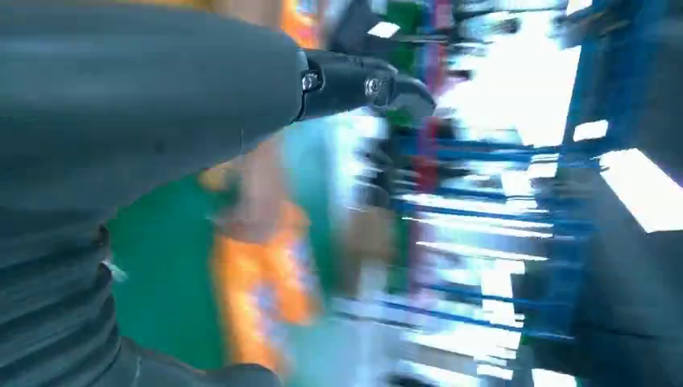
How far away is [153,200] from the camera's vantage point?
357mm

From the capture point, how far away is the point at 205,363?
0.454 m
